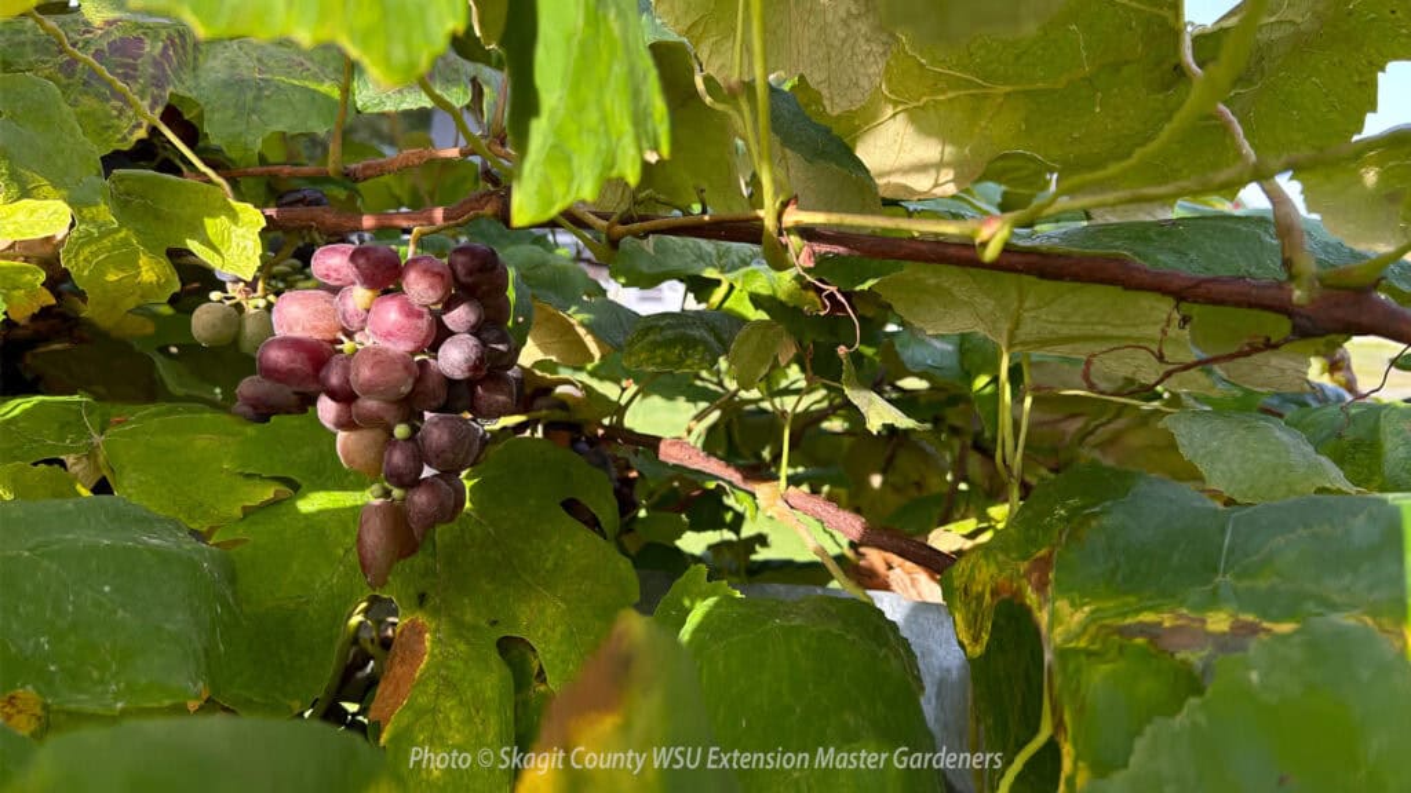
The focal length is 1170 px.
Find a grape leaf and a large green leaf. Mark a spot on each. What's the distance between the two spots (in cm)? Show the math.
Grape leaf: pixel (1120, 307), depth ≈ 33.2 cm
Large green leaf: pixel (798, 695), depth ≈ 29.6 cm
Difference in the image plane ≈ 13.8 cm
Depth difference = 33.2 − 29.6 = 3.6 cm
Straight-line distance = √(difference in the image plane² + depth difference²) = √(13.8² + 3.6²) = 14.3 cm
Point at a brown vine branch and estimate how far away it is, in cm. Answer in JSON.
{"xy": [790, 497], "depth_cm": 40.6}
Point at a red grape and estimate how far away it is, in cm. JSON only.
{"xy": [383, 540], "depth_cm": 33.4}
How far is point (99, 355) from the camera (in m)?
0.502
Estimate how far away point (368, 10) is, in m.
0.186
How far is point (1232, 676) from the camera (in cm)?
20.8
